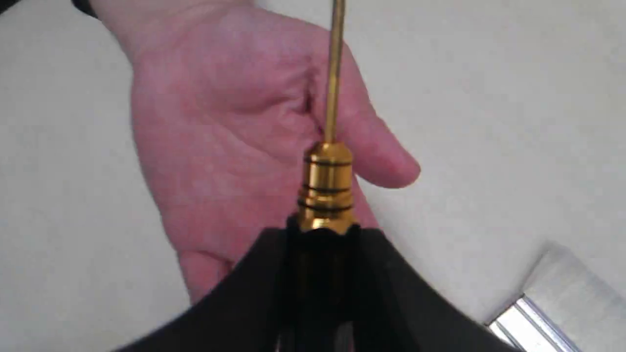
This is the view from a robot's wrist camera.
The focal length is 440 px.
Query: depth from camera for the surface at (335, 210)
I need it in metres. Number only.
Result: 0.104
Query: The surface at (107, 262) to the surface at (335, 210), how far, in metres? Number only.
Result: 0.270
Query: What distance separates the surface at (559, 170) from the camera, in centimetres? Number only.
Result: 27.9
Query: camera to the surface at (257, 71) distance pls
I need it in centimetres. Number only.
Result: 14.7
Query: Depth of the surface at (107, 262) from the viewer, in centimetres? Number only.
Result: 31.8
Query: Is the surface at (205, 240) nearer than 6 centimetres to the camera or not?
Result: No
